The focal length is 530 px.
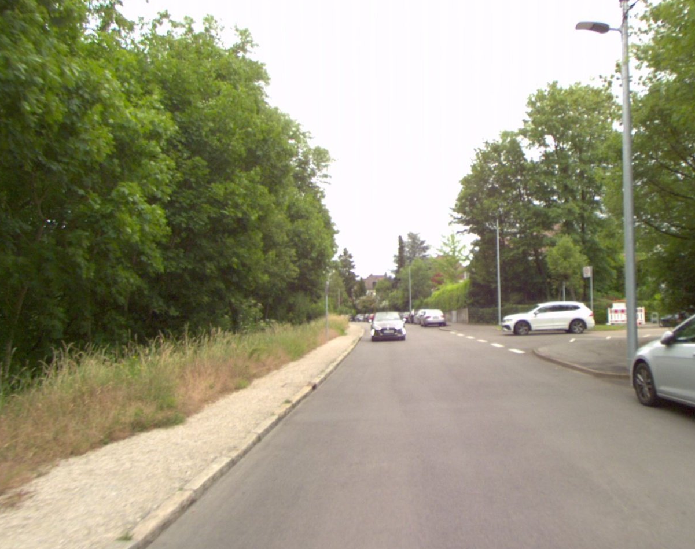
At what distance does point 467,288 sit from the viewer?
146ft

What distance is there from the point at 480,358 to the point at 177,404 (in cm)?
991

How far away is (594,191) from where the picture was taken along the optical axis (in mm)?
38381

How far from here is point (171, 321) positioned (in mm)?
15852

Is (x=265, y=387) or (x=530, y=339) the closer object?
(x=265, y=387)

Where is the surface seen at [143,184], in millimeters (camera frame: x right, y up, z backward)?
(-3889, 1723, -11092)

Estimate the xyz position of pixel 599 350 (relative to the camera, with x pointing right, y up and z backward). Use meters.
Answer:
(7.68, -2.30, -14.91)

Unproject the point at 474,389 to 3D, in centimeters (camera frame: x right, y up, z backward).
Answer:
(252, -221, -982)

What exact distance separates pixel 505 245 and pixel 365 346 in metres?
20.7

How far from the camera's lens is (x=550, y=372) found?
11452 mm

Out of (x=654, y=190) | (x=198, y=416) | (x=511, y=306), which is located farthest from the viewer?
(x=511, y=306)

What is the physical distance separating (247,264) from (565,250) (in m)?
20.5

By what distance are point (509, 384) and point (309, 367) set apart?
628 cm

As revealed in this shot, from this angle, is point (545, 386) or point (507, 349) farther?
point (507, 349)

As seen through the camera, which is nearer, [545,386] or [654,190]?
[545,386]

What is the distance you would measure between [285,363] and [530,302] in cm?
3210

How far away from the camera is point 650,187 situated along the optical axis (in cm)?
1262

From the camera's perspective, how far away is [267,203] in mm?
16389

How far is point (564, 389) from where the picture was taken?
359 inches

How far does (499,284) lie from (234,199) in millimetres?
29653

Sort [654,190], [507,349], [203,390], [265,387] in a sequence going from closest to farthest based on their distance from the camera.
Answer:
[203,390], [265,387], [654,190], [507,349]

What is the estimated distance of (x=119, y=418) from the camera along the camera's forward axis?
702cm

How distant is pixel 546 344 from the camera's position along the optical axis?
19672 millimetres
